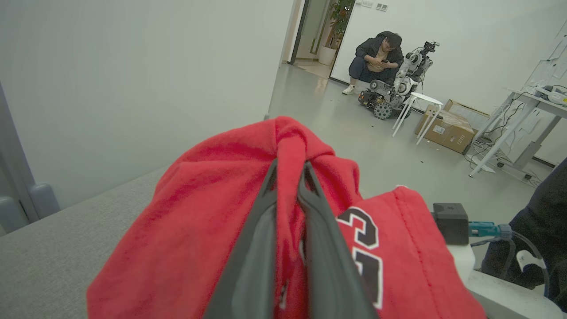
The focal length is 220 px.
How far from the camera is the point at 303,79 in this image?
11.986 feet

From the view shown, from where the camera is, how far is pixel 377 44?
3.139 m

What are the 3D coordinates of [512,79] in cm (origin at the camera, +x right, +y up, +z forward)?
(319.1, 101.6, 284.1)

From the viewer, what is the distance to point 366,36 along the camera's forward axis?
11.741 feet

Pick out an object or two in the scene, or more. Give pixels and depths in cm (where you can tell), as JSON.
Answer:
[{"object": "garment", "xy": [199, 212]}, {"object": "desk", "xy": [545, 105]}, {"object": "person", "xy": [377, 56], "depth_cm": 319.9}, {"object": "cardboard box", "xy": [451, 126], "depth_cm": 247.4}, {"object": "white stool", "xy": [426, 99]}]

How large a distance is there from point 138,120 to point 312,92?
2.705 meters

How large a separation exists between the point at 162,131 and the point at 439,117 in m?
3.074

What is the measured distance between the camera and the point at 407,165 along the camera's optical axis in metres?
1.847

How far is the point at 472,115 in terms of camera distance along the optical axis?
3.178 meters

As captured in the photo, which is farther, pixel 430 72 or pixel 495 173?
pixel 430 72

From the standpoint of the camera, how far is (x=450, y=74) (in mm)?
3195

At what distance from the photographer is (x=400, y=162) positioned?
6.142ft

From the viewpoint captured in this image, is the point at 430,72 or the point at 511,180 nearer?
the point at 511,180

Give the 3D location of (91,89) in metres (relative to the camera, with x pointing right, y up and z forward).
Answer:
(-0.464, 0.150, 0.502)

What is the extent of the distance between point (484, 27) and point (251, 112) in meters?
3.709

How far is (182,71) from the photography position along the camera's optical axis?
0.687 metres

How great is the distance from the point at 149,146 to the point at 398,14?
3982 millimetres

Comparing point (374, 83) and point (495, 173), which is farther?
point (374, 83)
